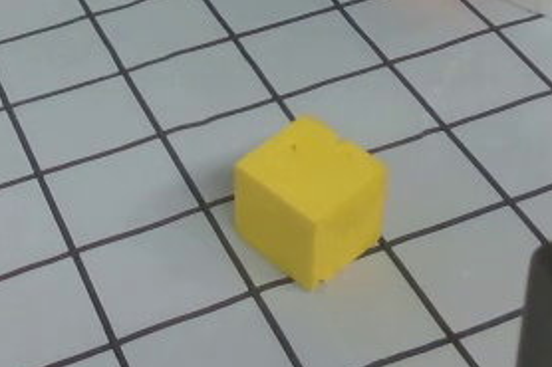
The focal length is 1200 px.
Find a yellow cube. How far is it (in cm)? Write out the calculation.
Pixel: (308, 193)
Opposite edges: (259, 147), (363, 250)
Apparent size = sqrt((363 - 259)^2 + (250 - 147)^2) = 146 px
Real size: about 4.9 cm
Depth = focal length * real size / apparent size = 1200 * 4.9 / 146 = 40.3 cm
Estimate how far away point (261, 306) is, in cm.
38.4
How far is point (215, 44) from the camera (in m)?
0.489
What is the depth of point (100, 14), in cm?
51.0
